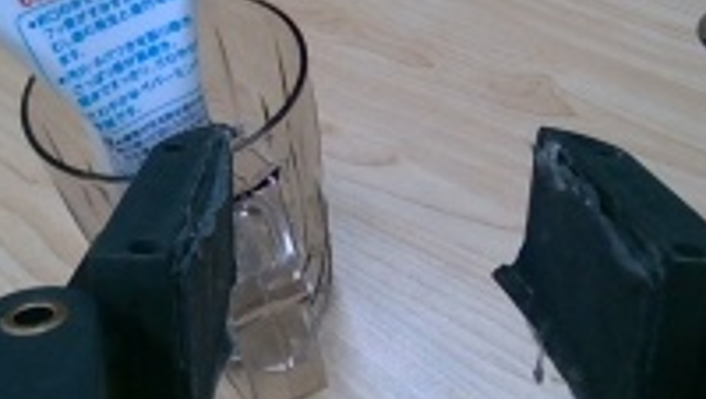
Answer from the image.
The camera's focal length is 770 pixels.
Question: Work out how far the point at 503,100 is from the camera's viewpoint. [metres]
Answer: 0.329

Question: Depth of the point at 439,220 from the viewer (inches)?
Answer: 11.4

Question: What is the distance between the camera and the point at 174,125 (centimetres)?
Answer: 18.2

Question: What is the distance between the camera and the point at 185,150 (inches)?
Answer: 3.9

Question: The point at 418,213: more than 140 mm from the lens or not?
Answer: Yes.

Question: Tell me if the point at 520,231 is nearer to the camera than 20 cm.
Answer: No.

